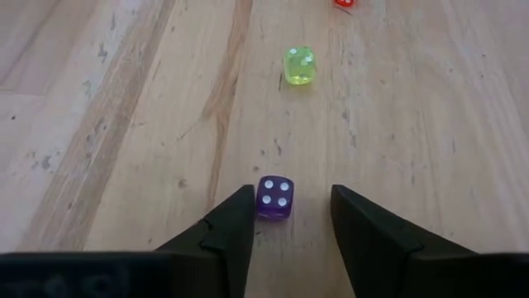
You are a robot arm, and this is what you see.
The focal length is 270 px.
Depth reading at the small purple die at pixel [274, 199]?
About 10.3 cm

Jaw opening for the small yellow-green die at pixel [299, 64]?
About 1.5 cm

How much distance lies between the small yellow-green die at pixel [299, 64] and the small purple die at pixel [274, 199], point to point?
About 6.6 cm

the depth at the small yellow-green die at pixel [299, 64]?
About 12.8 cm

